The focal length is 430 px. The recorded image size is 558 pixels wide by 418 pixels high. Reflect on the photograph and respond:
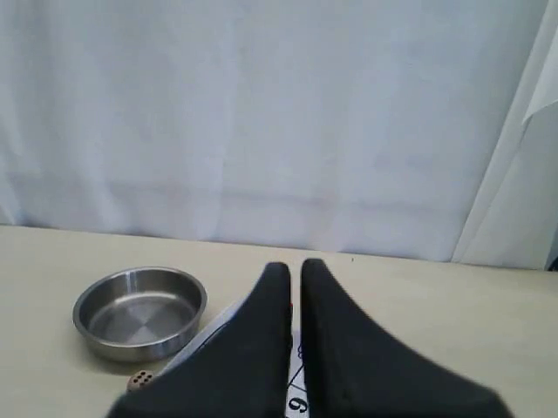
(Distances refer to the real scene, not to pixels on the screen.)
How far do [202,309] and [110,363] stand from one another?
5.23 inches

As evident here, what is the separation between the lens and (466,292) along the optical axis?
0.77 metres

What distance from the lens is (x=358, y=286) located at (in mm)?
760

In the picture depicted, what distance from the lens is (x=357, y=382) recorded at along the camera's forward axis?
59 millimetres

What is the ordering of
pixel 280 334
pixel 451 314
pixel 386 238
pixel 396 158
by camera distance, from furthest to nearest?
pixel 386 238, pixel 396 158, pixel 451 314, pixel 280 334

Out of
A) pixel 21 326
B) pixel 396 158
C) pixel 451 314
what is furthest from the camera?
pixel 396 158

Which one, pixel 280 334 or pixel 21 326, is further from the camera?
pixel 21 326

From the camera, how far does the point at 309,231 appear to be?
33.30 inches

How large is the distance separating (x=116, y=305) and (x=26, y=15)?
1.576 feet

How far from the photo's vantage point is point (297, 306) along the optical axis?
2.284 ft

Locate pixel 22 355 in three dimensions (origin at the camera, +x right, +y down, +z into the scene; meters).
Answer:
(-0.333, 0.214, 0.564)

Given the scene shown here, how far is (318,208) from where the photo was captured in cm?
82.2

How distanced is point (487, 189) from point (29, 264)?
818 mm

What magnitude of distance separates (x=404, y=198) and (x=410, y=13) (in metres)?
0.32

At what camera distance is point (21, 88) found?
0.74 m

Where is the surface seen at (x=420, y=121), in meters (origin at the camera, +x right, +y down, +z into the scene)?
(0.243, -0.120, 0.735)

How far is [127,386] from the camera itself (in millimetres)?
501

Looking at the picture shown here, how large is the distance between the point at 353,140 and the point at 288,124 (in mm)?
118

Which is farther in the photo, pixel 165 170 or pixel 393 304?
pixel 165 170

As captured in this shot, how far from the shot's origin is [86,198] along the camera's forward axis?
0.84m

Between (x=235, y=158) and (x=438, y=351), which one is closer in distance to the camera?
(x=438, y=351)

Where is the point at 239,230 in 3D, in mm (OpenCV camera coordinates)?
(-77, 77, 853)

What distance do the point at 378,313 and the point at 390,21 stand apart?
0.46 m
